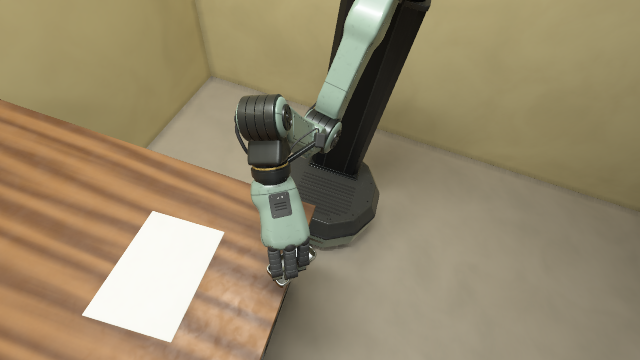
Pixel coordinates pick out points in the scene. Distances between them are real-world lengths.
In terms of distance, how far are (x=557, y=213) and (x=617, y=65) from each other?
0.964 metres

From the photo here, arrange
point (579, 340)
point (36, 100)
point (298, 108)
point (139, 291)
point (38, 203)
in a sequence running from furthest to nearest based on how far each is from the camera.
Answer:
point (298, 108), point (579, 340), point (36, 100), point (38, 203), point (139, 291)

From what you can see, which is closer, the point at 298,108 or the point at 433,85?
the point at 433,85

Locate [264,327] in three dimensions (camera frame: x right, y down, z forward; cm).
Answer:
(-12.4, 33.1, 62.9)

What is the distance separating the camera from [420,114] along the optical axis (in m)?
1.911

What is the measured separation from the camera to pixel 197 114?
1957mm

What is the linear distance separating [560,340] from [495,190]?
90.3 cm

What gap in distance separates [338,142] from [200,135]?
103.4 cm

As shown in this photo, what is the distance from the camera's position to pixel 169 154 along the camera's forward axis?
1745 mm

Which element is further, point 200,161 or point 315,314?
point 200,161

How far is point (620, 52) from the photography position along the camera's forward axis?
132.3 cm

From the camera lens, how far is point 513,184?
1995 mm

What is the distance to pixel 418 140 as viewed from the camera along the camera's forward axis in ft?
6.868

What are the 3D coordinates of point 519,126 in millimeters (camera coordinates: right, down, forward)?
(1256, -337, 1767)

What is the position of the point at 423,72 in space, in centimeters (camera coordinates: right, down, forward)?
(61.8, -64.2, 167.6)

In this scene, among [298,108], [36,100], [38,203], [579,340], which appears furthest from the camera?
[298,108]

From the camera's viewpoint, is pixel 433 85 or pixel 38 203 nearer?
pixel 38 203

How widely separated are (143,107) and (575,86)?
2.379 m

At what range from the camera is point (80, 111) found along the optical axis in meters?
1.258

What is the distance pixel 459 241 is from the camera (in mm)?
1683

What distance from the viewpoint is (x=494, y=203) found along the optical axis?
6.161ft

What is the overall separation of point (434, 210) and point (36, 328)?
1.782 m

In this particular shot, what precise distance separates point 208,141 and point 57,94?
782 mm
